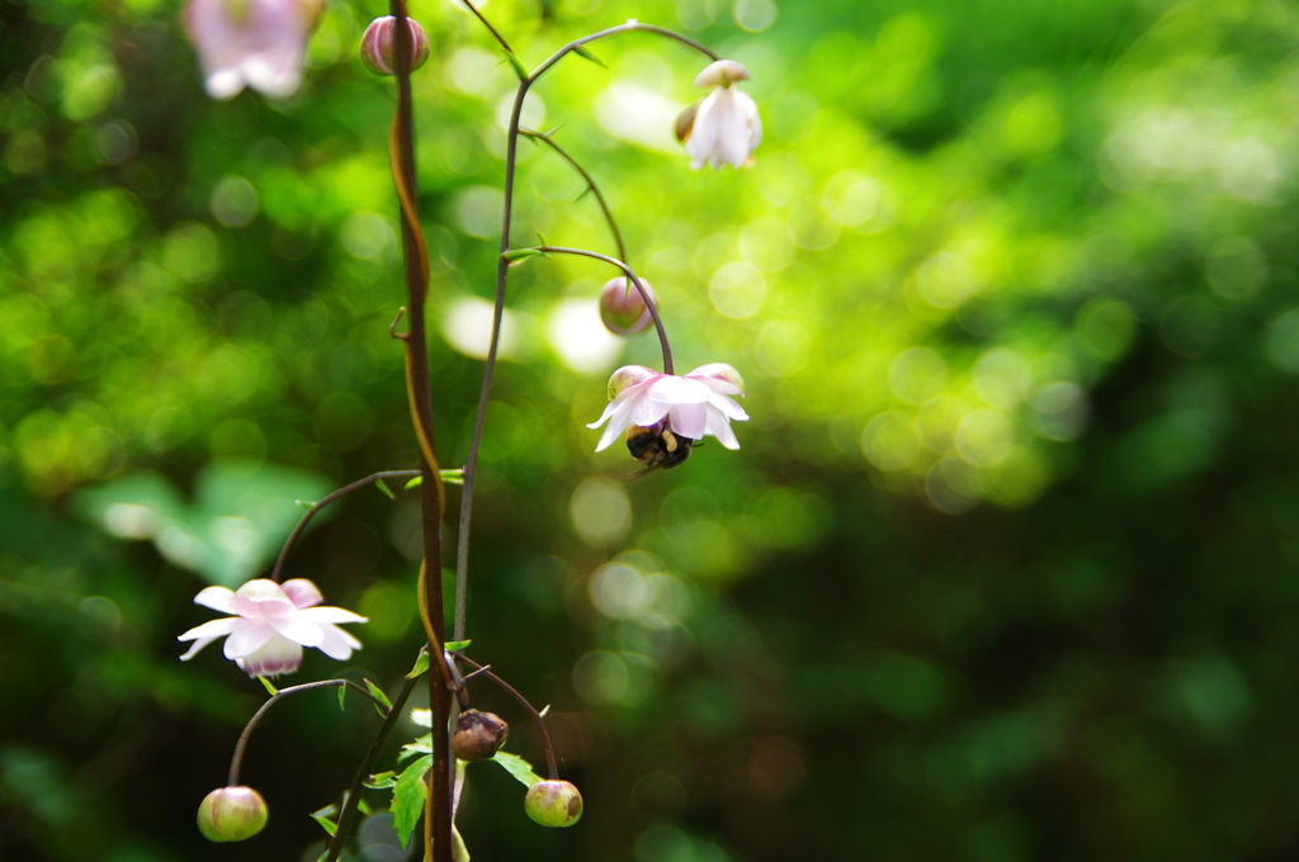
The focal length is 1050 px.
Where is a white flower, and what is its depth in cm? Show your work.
Pixel: (273, 626)
Opposite edges: (180, 635), (368, 621)
Size in pixels = √((368 − 180)² + (635 − 621)²) = 189 px
Actual size ≈ 3.5 cm
Distance = focal length × actual size ÷ size in pixels = 1050 × 3.5 ÷ 189 = 19.4 cm
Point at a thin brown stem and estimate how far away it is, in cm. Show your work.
Pixel: (275, 700)
Opposite edges: (230, 757), (348, 680)
Size in pixels = √((348 − 230)² + (757 − 680)²) = 141 px
Actual size ≈ 2.6 cm
Distance = focal length × actual size ÷ size in pixels = 1050 × 2.6 ÷ 141 = 19.4 cm
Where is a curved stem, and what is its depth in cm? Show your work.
Pixel: (497, 302)
Opposite edges: (456, 639), (601, 32)
Size in pixels = √((601 − 456)² + (639 − 32)²) = 624 px
Actual size ≈ 10.7 cm
Distance = focal length × actual size ÷ size in pixels = 1050 × 10.7 ÷ 624 = 18.0 cm
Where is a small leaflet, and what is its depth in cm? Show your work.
Pixel: (410, 799)
Opposite edges: (401, 848), (425, 754)
Size in pixels = √((425 − 401)² + (848 − 754)²) = 97 px
Actual size ≈ 1.8 cm
Distance = focal length × actual size ÷ size in pixels = 1050 × 1.8 ÷ 97 = 19.5 cm
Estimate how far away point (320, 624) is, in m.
0.199
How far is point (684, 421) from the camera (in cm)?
20.1
